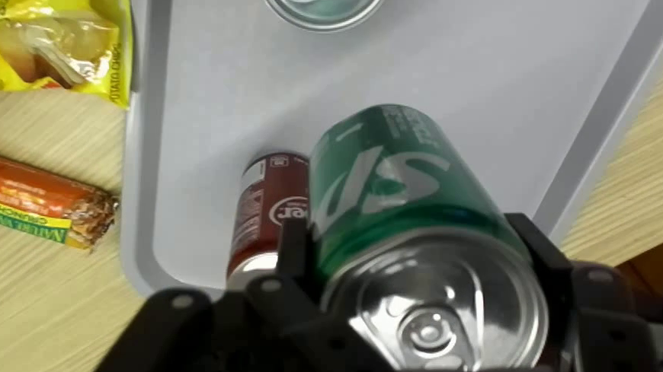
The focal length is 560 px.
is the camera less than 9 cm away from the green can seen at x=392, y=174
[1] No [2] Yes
[1]
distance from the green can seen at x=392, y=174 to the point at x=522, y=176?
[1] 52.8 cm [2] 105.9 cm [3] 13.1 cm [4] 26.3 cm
[4]
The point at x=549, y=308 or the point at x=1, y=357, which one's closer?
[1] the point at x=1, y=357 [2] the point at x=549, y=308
[2]
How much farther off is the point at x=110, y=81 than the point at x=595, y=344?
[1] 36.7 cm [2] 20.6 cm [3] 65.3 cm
[2]
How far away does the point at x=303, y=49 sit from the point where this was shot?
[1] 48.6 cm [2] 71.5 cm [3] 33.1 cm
[3]
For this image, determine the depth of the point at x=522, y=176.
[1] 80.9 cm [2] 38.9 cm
[2]
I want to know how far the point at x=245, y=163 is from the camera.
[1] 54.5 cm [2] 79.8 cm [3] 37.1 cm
[3]
